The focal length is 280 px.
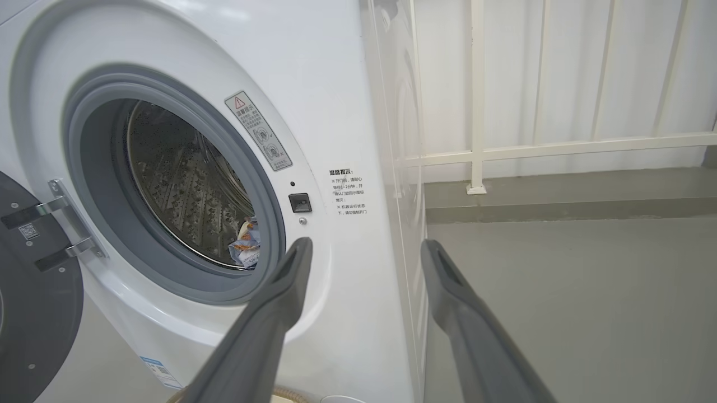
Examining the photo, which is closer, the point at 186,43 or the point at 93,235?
the point at 186,43

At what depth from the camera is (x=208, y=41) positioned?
232 millimetres

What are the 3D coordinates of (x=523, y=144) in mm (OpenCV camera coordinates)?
(584, -208, 956)

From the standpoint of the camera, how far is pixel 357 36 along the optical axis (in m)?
0.198

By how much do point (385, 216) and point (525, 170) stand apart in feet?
3.431

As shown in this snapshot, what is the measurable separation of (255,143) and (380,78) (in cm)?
13.8

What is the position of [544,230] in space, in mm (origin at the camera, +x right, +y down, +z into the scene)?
(625, 93, 908)

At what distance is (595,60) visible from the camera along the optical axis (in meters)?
0.801

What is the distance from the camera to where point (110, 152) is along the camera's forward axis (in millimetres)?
381

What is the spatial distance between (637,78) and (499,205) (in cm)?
56.5

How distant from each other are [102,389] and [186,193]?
553 mm

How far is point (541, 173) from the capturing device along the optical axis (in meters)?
1.064

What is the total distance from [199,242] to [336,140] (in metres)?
0.506

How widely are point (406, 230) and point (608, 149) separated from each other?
956 millimetres

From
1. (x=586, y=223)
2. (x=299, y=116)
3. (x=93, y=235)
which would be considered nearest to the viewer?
(x=299, y=116)

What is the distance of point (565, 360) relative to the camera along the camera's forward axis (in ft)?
1.680

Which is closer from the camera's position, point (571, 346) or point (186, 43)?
point (186, 43)

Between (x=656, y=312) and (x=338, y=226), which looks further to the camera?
(x=656, y=312)

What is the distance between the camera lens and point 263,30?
210mm

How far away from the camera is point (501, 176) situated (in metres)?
1.102

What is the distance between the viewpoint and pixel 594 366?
19.28 inches

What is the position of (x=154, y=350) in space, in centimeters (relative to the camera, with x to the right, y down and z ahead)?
(-39.5, 28.6, 51.0)

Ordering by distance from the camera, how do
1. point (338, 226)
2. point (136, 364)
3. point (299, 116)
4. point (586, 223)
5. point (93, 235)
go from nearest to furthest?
point (299, 116) < point (338, 226) < point (93, 235) < point (136, 364) < point (586, 223)
